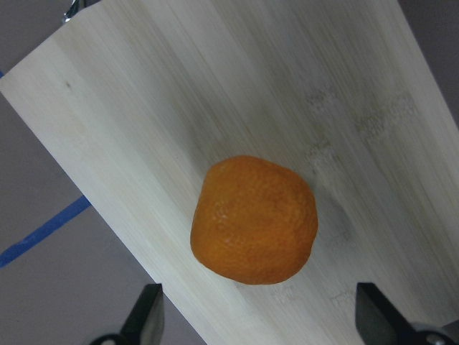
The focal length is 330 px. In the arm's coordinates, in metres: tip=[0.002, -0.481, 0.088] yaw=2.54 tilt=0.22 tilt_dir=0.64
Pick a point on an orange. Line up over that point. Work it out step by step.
Orange: pixel (254, 229)
Where the gripper would land: (257, 272)
Error right in the picture ≈ -0.002 m
Error up in the picture ≈ 0.023 m
Picture right, in the arm's axes = (cos(yaw), sin(yaw)) = (cos(2.54), sin(2.54)) = (-0.824, 0.566)
Picture up, in the arm's axes = (-sin(yaw), cos(yaw)) = (-0.566, -0.824)
Move = error right · picture right + error up · picture up = -0.002 · (-0.824, 0.566) + 0.023 · (-0.566, -0.824) = (-0.011, -0.020) m
New position = tip + move = (0.002, -0.481) + (-0.011, -0.020) = (-0.009, -0.501) m
Distance to move = √((-0.011)² + (-0.020)²) = 0.023 m
Lined up already (within 0.02 m)? 0.023 ≥ 0.02, so no
